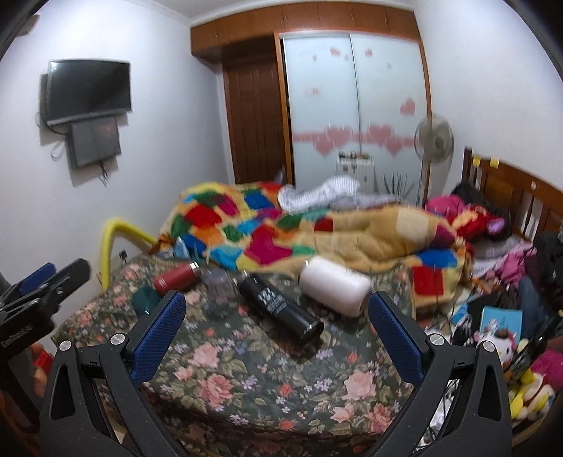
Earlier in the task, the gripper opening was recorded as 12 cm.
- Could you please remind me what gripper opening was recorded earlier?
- 12 cm
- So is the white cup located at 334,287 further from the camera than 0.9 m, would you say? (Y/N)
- N
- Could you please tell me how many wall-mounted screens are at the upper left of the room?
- One
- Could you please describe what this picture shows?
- The picture shows a bedroom with several bottle-like objects lying on a floral-covered bed, a colourful blanket behind them, a wardrobe at the back, and dark gripper parts in the foreground.
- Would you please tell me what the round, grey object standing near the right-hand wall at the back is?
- A fan
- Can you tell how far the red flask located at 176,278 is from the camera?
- Maybe 0.492 m.
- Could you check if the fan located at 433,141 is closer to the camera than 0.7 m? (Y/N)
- N
